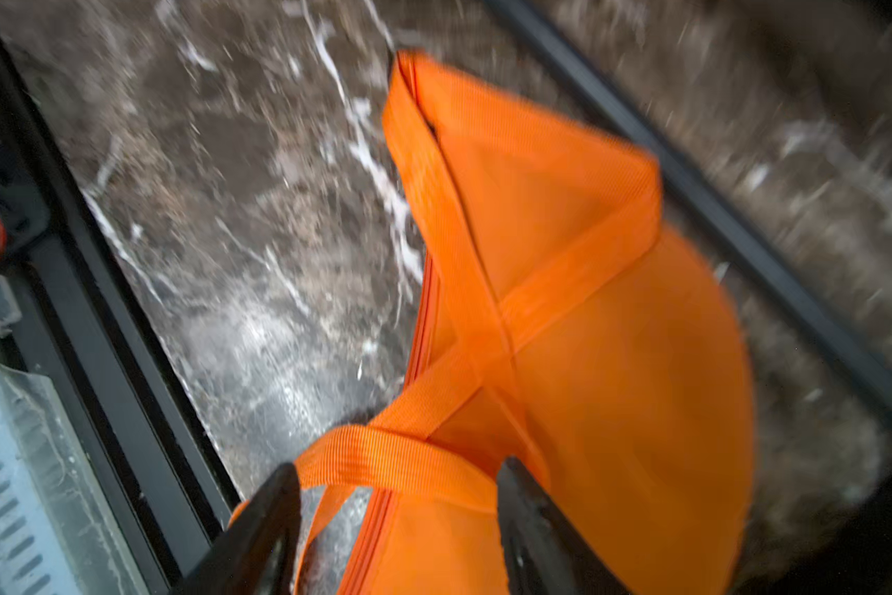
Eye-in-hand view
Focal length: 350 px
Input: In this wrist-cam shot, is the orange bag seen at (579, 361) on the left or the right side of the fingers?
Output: right
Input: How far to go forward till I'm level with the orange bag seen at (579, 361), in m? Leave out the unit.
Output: 0.086
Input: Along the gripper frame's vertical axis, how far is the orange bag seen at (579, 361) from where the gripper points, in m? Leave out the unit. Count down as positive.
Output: 0.031
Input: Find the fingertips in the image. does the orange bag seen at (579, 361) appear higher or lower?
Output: higher
